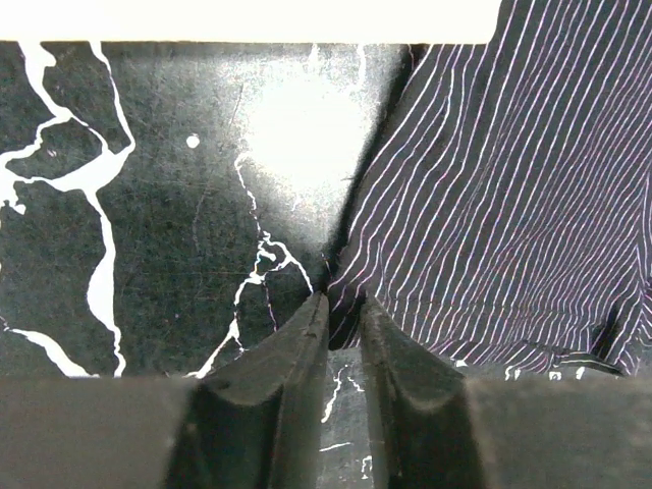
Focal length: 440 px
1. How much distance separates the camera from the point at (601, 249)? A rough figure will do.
~20 centimetres.
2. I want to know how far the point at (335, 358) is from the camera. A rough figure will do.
~17 centimetres.
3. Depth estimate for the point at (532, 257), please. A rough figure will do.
~18 centimetres.
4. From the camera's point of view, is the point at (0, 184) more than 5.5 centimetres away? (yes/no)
Yes.
